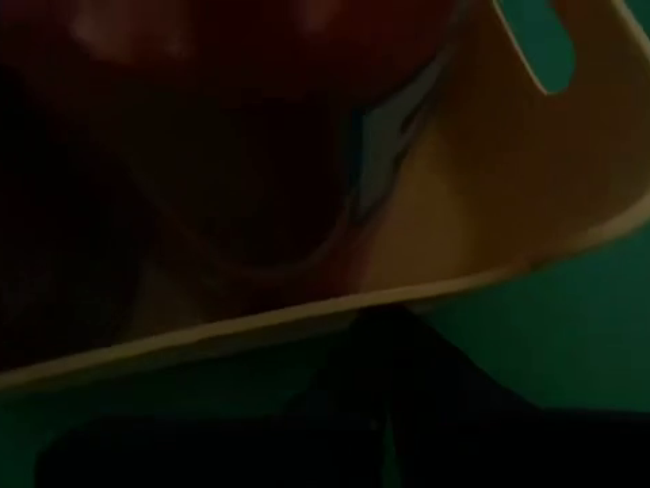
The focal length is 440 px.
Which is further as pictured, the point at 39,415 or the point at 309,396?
the point at 39,415

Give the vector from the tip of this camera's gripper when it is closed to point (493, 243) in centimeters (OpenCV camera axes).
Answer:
(4.4, -1.9, 3.8)

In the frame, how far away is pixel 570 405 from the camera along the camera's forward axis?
0.14 metres

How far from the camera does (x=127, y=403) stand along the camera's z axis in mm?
135

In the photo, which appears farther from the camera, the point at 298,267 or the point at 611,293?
the point at 611,293

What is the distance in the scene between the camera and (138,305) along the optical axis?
14.2 centimetres

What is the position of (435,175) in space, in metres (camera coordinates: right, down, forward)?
(0.042, -0.026, 0.166)

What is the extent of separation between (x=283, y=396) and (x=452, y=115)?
11.5 cm

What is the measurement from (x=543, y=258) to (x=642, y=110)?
0.128 ft

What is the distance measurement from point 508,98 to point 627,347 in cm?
9.5

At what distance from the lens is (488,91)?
0.15m

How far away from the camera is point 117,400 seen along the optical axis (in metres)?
0.14

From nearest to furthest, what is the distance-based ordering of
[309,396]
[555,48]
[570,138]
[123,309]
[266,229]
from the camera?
1. [309,396]
2. [266,229]
3. [570,138]
4. [123,309]
5. [555,48]

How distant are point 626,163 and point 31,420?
0.568ft

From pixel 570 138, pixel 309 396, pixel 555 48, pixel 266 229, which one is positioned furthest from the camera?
pixel 555 48

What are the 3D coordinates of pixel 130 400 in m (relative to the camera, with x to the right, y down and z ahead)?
(-0.060, 0.048, 0.135)

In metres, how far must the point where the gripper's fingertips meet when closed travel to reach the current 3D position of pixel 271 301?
0.03

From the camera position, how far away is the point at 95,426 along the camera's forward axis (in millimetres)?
35

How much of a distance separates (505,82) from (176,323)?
0.13m

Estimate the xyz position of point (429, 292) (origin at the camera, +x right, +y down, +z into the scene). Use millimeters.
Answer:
(23, 10, 95)

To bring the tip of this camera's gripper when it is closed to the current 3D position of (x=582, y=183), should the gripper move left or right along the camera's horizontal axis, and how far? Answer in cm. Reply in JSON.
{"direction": "right", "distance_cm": 5.3}

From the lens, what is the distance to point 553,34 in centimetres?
21.0

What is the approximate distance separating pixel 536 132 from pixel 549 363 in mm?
76

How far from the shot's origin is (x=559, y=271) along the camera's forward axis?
0.524ft

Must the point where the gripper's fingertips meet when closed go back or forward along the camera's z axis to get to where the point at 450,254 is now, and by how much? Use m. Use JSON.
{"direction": "forward", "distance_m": 0.047}

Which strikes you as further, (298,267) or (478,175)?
(478,175)

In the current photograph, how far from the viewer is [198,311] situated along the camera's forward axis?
142mm
